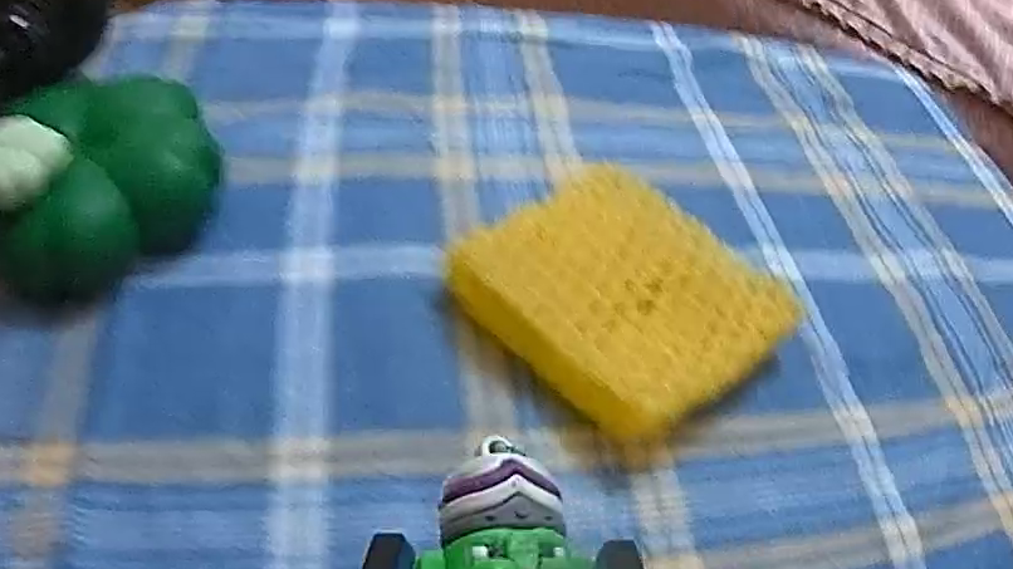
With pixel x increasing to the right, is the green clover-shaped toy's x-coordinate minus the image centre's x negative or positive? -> Negative
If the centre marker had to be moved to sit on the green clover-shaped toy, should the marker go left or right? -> Left
